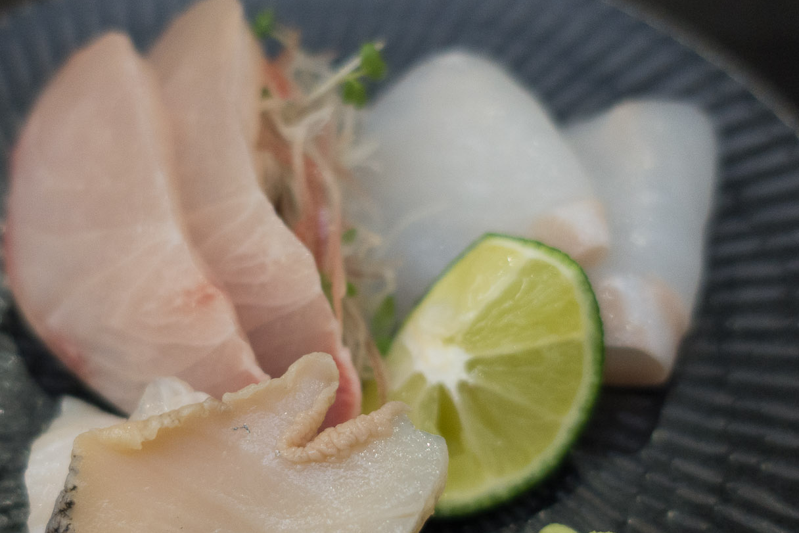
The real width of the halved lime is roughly 4.1 centimeters.
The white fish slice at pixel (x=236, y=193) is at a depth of 14.1 centimeters.
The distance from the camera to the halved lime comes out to 13.6 centimeters.
